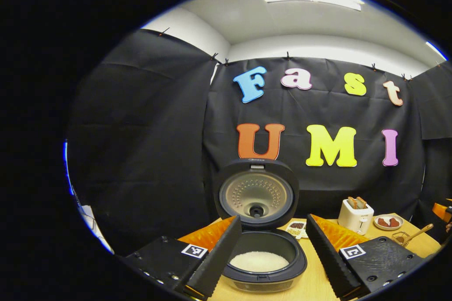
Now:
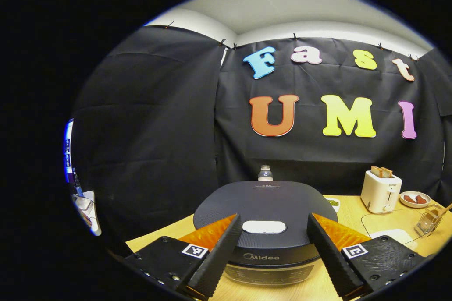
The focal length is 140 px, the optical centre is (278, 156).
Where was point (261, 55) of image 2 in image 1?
[252, 76]
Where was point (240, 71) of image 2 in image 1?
[229, 92]
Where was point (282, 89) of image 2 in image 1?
[269, 116]
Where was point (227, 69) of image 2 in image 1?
[217, 88]
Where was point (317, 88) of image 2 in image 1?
[303, 117]
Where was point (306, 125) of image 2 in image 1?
[290, 155]
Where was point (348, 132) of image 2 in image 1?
[330, 163]
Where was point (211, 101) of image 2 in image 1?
[200, 124]
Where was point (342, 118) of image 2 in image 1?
[325, 149]
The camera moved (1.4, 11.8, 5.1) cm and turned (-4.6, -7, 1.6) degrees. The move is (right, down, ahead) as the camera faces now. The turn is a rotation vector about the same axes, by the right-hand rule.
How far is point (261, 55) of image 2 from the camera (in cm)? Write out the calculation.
Same point in image 1: (252, 76)
Lens distortion: too large to triangulate
Estimated depth ≈ 78.4 cm
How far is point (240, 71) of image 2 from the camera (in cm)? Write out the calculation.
Same point in image 1: (229, 92)
Lens distortion: too large to triangulate
Estimated depth ≈ 81.7 cm
